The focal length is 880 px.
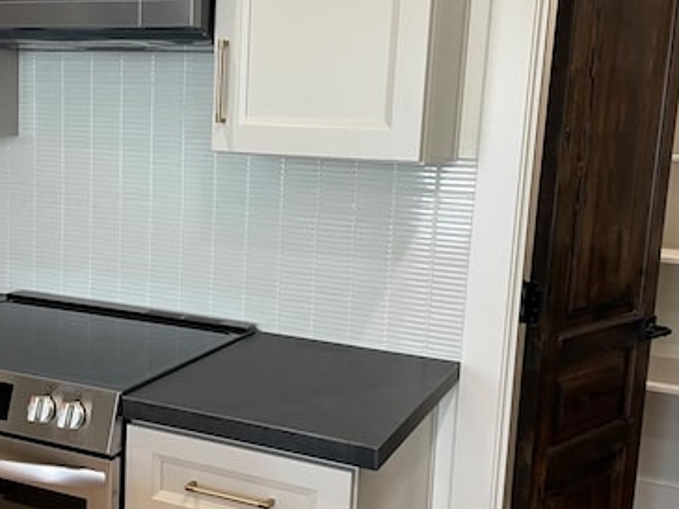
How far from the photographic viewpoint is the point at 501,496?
2.09m

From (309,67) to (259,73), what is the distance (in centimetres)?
11

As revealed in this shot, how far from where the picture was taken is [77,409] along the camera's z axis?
163cm

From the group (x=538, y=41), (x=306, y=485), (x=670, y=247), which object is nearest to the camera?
(x=306, y=485)

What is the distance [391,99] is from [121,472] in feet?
2.93

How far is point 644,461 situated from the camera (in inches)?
136

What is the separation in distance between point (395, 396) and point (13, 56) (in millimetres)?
1424

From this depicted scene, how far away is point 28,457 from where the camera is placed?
165 cm

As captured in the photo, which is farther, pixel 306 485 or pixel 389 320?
pixel 389 320

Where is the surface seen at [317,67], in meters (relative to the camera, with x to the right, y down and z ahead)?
(-0.05, -0.38, 1.78)

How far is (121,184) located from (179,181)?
0.18m

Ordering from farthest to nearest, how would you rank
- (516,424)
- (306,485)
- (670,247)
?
(670,247)
(516,424)
(306,485)

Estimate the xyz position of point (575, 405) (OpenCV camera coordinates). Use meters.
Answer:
(0.59, 0.38, 2.31)

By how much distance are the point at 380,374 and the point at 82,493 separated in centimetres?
67

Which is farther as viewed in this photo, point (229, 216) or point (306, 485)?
point (229, 216)

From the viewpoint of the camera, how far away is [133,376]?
174 cm

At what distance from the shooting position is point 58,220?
2392mm

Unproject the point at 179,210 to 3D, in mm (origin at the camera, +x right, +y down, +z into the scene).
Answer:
(-416, -114, 2261)

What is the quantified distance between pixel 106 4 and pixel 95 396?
81 cm

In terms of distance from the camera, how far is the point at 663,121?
2.43 metres

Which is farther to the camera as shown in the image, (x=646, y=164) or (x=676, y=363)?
(x=676, y=363)

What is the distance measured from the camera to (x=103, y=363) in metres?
1.82

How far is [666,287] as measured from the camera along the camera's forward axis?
3297 mm
